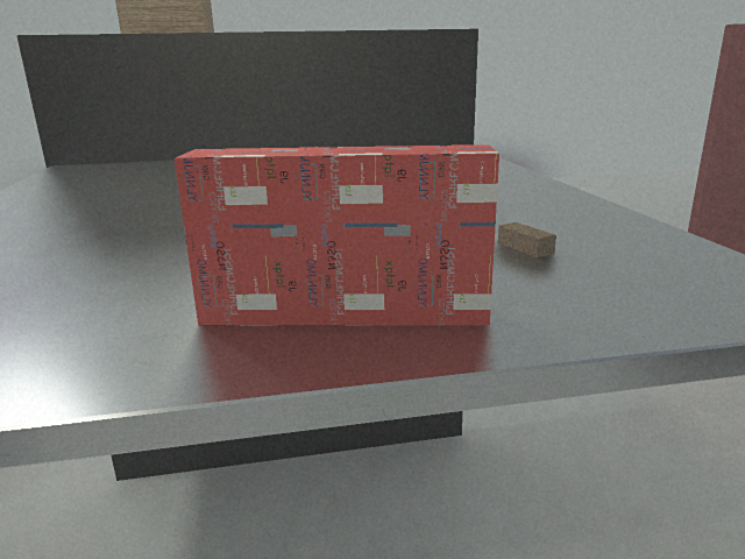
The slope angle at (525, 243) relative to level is 90°.
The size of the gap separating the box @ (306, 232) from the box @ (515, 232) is 14.3 cm.
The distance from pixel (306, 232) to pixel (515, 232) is 28.7 cm.
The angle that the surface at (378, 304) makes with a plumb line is 0°.
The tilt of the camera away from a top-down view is 69°.
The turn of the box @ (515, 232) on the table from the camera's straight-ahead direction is 28°.
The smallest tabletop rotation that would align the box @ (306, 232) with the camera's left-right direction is 3°.
